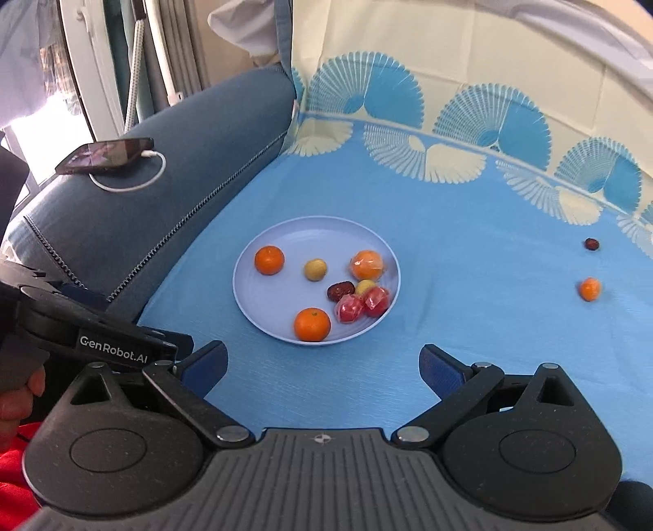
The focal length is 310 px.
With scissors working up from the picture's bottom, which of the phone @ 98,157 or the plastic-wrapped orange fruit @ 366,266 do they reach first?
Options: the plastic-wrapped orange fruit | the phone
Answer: the plastic-wrapped orange fruit
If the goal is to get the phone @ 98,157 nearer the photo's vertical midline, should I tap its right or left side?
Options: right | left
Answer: left
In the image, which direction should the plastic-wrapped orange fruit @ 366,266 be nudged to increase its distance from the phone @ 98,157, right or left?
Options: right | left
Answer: right
